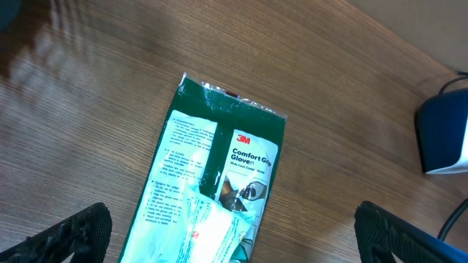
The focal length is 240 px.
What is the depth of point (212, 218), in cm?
23.7
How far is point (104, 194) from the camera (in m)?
0.23
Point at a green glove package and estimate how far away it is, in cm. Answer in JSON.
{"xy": [205, 193], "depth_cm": 24.3}
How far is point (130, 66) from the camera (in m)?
0.26
